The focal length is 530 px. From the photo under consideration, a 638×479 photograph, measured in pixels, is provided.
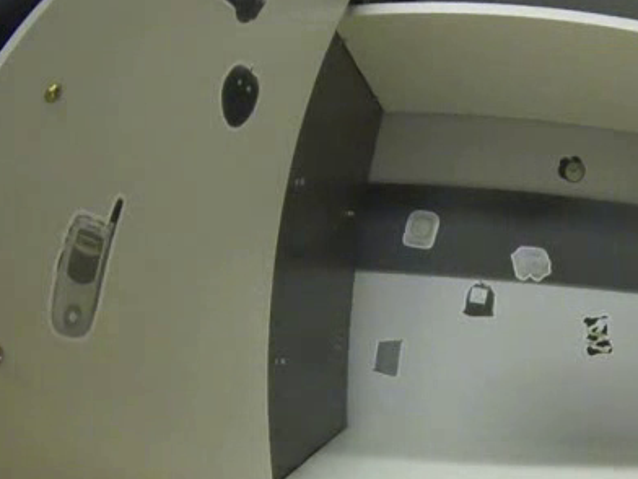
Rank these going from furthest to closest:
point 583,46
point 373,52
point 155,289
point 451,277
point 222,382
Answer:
point 451,277
point 373,52
point 583,46
point 222,382
point 155,289

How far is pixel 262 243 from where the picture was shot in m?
0.347

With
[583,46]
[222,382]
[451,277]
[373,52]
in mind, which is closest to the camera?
[222,382]

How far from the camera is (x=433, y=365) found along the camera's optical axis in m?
0.564

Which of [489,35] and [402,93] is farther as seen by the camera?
[402,93]

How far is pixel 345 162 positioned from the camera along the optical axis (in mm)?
526

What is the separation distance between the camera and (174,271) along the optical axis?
25.1cm

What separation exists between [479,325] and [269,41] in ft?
1.358

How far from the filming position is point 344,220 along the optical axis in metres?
0.548

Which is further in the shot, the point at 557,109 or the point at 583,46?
the point at 557,109

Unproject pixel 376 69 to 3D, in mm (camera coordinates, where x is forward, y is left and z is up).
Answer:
(523, -38, 199)

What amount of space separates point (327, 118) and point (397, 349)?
0.305 m

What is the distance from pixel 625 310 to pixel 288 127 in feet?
1.382

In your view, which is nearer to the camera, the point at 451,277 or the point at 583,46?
the point at 583,46

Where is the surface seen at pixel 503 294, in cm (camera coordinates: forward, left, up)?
(54.8, -20.5, -6.8)

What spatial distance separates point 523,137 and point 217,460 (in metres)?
0.501

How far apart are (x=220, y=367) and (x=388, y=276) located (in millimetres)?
341

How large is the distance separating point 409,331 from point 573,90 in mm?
348

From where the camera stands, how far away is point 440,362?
562 mm

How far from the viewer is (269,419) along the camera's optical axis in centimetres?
36.5

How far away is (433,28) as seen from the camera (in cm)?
42.4

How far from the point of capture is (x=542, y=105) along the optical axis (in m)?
0.533

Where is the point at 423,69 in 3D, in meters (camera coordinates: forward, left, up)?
(0.508, -0.084, 0.197)
